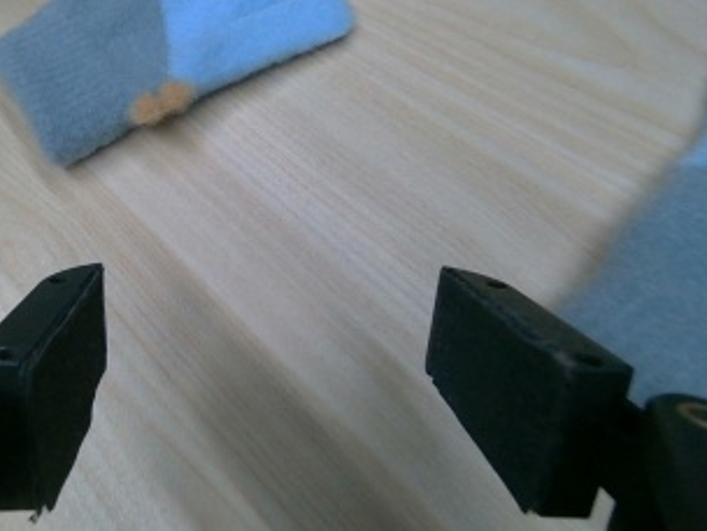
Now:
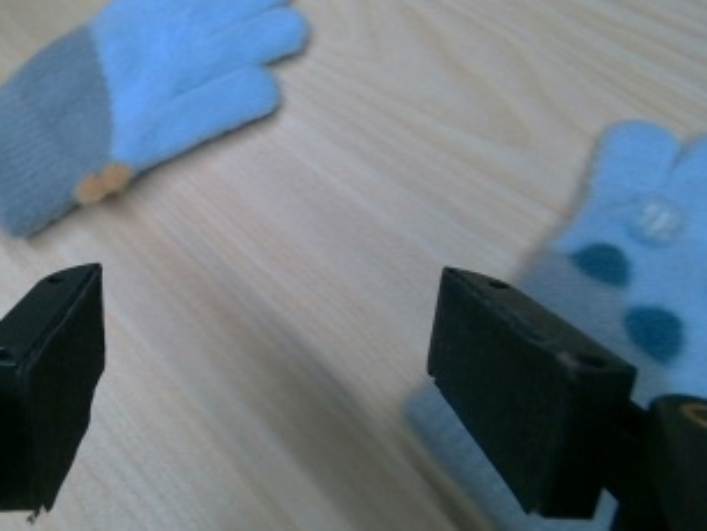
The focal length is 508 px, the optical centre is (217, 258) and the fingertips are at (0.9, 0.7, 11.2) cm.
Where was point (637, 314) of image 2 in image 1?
out of view
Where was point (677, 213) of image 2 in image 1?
out of view
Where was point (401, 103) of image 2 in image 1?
[488, 27]
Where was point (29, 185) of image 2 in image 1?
[76, 103]
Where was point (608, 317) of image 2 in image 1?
out of view
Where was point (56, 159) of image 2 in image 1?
[107, 78]
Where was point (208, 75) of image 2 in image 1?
out of view
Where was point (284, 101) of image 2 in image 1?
[357, 26]
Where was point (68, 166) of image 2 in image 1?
[121, 85]
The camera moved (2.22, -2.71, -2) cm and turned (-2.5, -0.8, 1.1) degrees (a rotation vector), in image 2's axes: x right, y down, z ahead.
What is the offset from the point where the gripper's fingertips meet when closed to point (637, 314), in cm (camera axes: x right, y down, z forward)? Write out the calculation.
In image 1: out of view, so can't triangulate
Depth by eye ≈ 12.7 cm
Right of the camera = (x - centre x) × depth / focal length = (637 - 217) × 12.7 / 508 = 10.5 cm
Down from the camera = (y - centre y) × depth / focal length = (314 - 258) × 12.7 / 508 = 1.4 cm
Offset = (right, down, depth) - fingertips = (10.5, 1.4, 12.7) - (0.9, 0.7, 11.2) = (9.6, 0.7, 1.5) cm
Would the fingertips close on that exact spot? no
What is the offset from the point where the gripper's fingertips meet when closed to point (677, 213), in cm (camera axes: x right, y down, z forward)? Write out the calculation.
In image 1: out of view, so can't triangulate
Depth by eye ≈ 13.3 cm
Right of the camera ≈ 12.2 cm
Down from the camera ≈ -1.2 cm
Offset = (right, down, depth) - fingertips = (12.2, -1.2, 13.3) - (0.9, 0.7, 11.2) = (11.3, -1.9, 2.1) cm
Would the fingertips close on that exact spot? no
